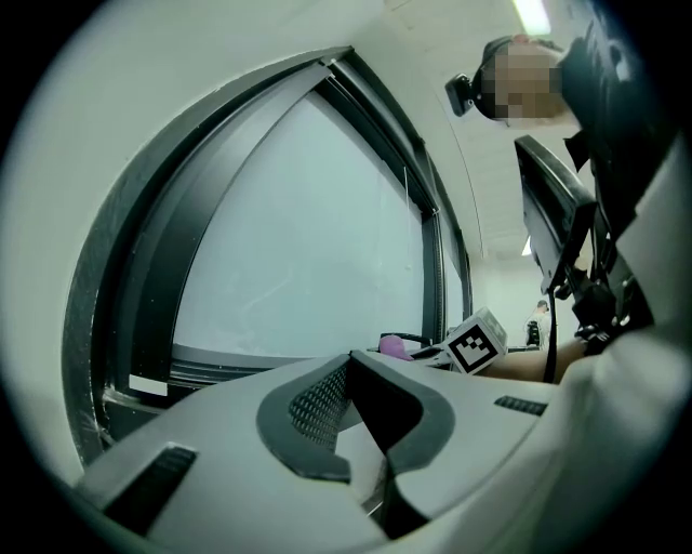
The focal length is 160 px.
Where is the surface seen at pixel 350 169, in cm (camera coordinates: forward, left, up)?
(42.8, -1.0, 31.5)

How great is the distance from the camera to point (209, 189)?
0.400 ft

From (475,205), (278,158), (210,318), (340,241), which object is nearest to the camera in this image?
(210,318)

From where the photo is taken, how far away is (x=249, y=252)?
0.708 feet

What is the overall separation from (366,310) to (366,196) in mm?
336

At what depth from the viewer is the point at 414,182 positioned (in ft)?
2.263

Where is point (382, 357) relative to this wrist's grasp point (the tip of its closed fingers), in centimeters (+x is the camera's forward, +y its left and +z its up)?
(-1.4, -1.4, 0.2)

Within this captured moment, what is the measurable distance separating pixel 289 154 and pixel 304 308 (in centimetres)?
31.0

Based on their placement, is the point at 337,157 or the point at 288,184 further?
the point at 337,157

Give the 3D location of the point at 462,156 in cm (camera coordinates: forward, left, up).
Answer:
(141.0, -133.5, 140.6)

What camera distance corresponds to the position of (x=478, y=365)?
6.59 inches

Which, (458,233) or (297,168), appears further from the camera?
(458,233)

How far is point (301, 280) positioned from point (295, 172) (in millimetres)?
218

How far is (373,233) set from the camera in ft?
1.548

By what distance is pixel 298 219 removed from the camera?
28.7cm

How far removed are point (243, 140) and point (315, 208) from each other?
0.187 metres

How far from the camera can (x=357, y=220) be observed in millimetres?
420

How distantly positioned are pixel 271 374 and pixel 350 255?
0.330 metres

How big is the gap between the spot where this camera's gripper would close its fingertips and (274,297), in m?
0.179

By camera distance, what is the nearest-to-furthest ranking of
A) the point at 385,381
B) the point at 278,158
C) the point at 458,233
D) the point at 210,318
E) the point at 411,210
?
the point at 385,381
the point at 210,318
the point at 278,158
the point at 411,210
the point at 458,233

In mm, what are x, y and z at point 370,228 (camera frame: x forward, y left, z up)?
(461, -66, 140)

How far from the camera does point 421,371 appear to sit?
77 millimetres

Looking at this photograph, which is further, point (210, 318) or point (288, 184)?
point (288, 184)

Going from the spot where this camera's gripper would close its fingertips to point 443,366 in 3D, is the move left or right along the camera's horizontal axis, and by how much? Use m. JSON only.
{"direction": "right", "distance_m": 0.139}

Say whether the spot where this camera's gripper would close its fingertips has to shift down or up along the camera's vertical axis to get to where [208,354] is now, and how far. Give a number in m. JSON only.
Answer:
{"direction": "down", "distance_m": 0.045}

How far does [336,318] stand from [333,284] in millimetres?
72

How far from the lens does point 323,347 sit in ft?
0.969
